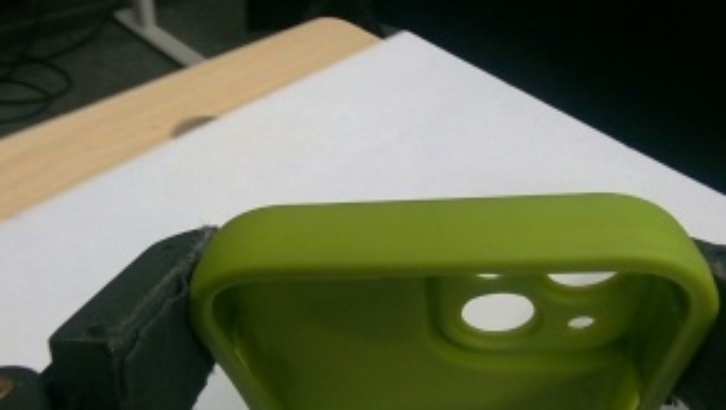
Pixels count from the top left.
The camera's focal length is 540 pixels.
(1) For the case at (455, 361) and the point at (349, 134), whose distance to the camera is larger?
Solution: the point at (349, 134)
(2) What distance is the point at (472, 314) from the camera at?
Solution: around 0.315 meters
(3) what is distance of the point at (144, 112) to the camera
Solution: around 0.442 meters
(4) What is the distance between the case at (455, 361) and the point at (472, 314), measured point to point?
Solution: around 0.233 meters
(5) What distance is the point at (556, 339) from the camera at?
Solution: around 0.088 meters
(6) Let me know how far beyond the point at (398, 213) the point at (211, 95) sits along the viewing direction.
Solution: around 0.397 meters
